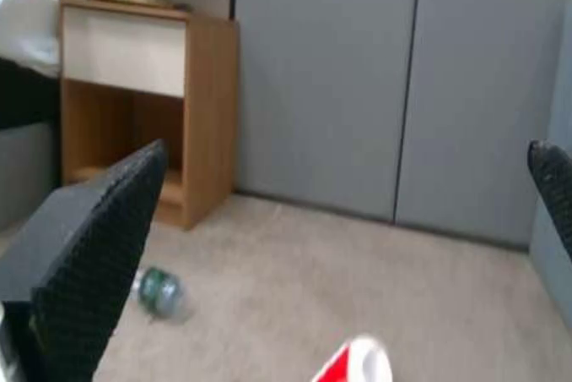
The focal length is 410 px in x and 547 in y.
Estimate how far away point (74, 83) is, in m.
1.11
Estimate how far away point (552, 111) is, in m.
1.06
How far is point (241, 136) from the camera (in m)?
1.37
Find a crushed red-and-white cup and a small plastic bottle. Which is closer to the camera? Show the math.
Crushed red-and-white cup: at (355, 380), depth: about 63.1 cm
Small plastic bottle: at (156, 287), depth: about 76.6 cm
Compare the depths: 63.1 < 76.6
Closer to the camera: crushed red-and-white cup
